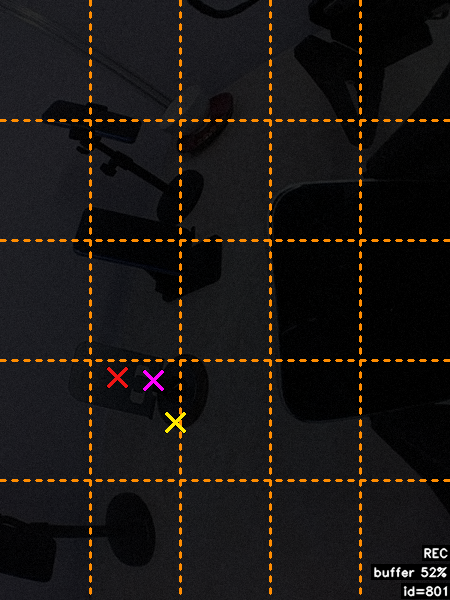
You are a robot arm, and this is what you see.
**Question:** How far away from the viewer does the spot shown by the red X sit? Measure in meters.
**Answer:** 0.340 metres

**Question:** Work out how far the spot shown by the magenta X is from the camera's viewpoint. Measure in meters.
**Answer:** 0.351 metres

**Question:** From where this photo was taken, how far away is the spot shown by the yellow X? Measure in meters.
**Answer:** 0.383 metres

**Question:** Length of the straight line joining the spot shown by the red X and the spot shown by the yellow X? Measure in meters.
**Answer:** 0.096 metres

